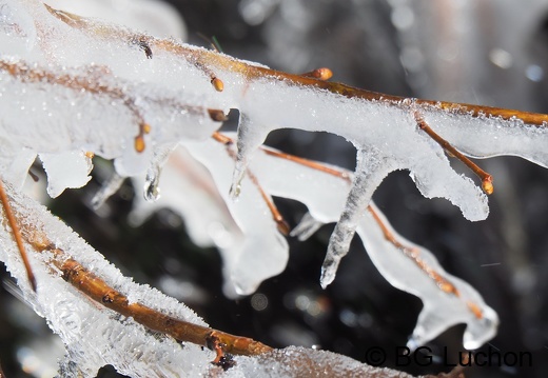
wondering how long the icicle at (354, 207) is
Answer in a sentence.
That's around 1.4 in.
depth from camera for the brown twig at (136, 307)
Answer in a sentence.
That's 8.5 in.
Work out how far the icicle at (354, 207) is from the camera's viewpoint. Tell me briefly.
Close to 9.0 in.
